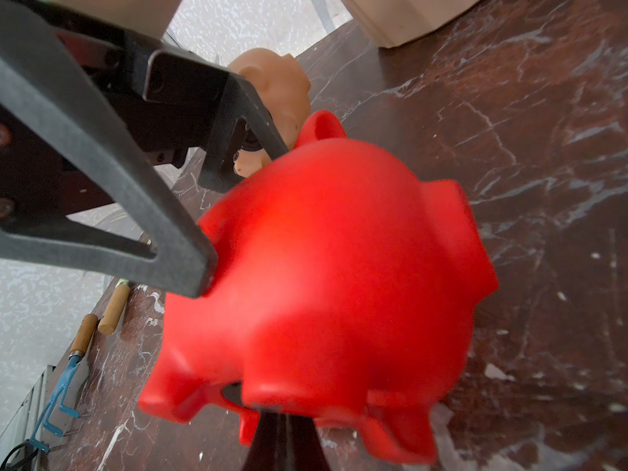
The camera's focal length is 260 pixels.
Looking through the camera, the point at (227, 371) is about 8 cm away.
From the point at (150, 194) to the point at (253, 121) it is 10 cm.
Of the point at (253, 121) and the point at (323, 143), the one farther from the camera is the point at (253, 121).
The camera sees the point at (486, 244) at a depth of 14 cm.
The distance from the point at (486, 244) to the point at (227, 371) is 13 cm.
